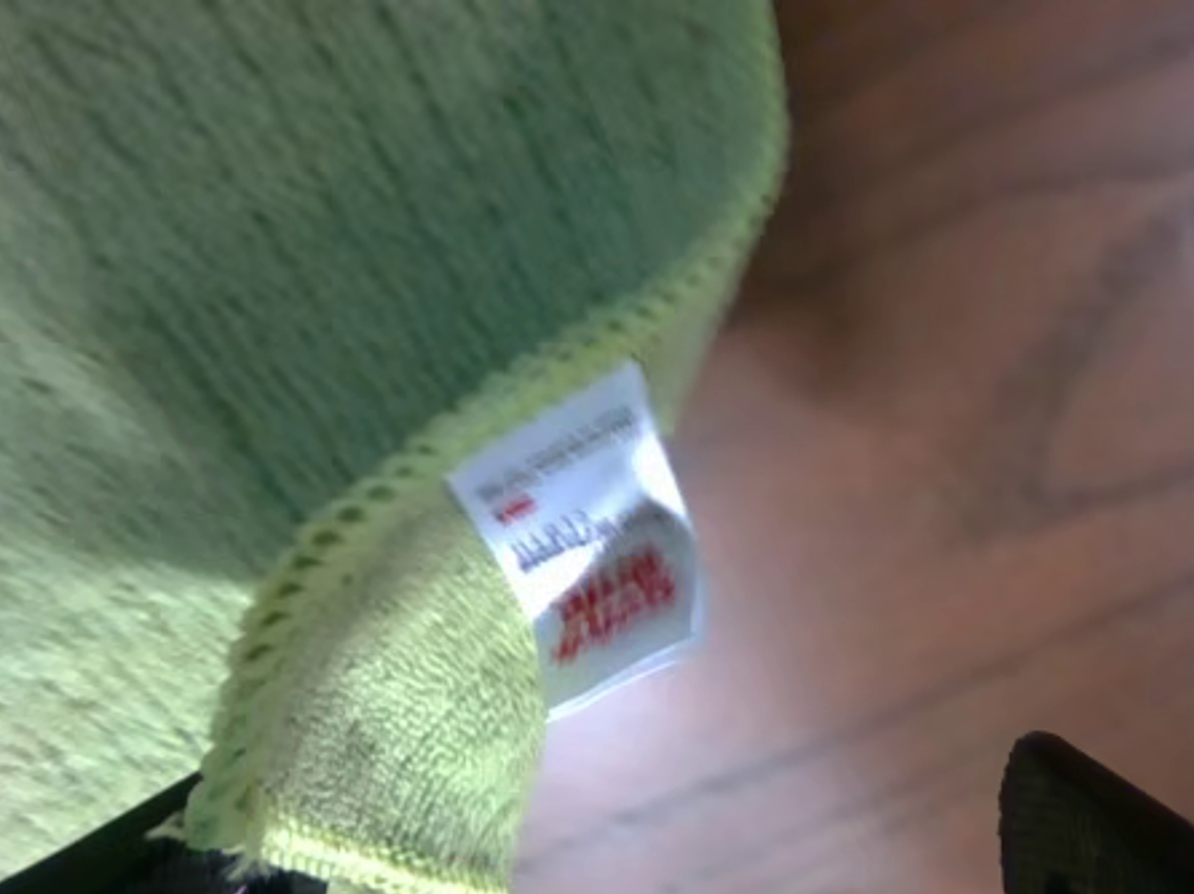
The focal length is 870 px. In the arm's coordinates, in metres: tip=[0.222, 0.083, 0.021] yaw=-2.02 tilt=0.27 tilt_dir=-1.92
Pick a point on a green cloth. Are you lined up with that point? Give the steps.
Green cloth: pixel (242, 239)
Where the gripper would land: (601, 625)
Offset right in the picture ≈ -0.038 m
Offset up in the picture ≈ 0.056 m
Picture right, in the arm's axes = (cos(yaw), sin(yaw)) = (cos(-2.02), sin(-2.02)) = (-0.434, -0.901)
Picture up, in the arm's axes = (-sin(yaw), cos(yaw)) = (0.901, -0.434)
Move = offset right · picture right + offset up · picture up = -0.038 · (-0.434, -0.901) + 0.056 · (0.901, -0.434) = (0.067, 0.010) m
Goal = tip + move = (0.222, 0.083) + (0.067, 0.010) = (0.289, 0.093) m
Length of the move = √(0.067² + 0.010²) = 0.068 m
Lined up (within 0.02 m)? 0.068 ≥ 0.02, so no
